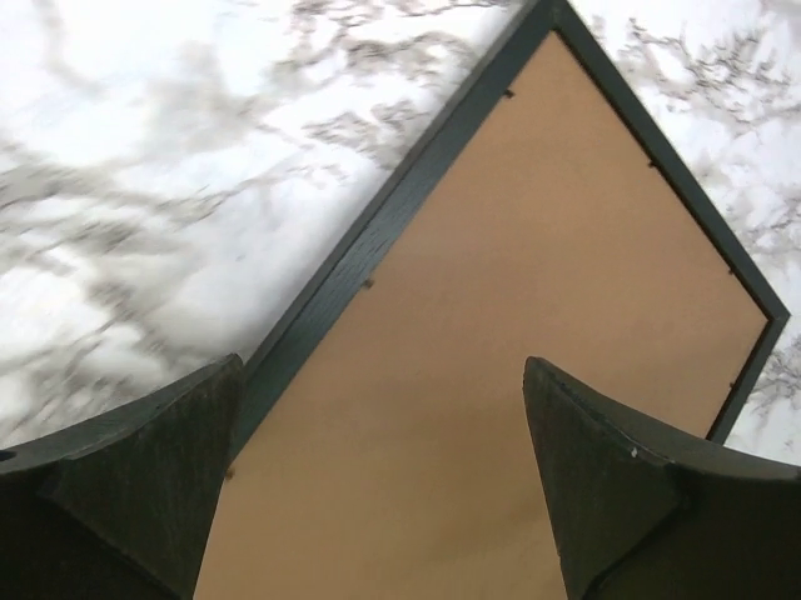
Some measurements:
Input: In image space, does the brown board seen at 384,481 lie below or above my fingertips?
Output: Below.
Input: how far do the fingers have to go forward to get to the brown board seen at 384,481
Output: 19 mm.
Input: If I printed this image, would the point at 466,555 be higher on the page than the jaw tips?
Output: No.
